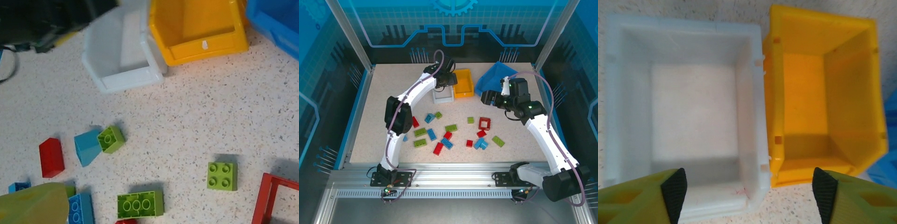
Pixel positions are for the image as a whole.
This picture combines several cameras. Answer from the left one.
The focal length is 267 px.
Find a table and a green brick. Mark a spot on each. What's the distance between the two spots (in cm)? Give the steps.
Table: at (259, 107), depth ≈ 33.4 cm
Green brick: at (222, 176), depth ≈ 31.3 cm
Offset in the image plane ≈ 9.5 cm
Depth offset = 33.4 - 31.3 = 2.1 cm
Straight-line distance = sqrt(offset in the image plane^2 + depth offset^2) = sqrt(9.5^2 + 2.1^2) = 9.7 cm
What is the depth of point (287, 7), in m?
0.34
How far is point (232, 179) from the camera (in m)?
0.31
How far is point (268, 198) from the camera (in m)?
0.28
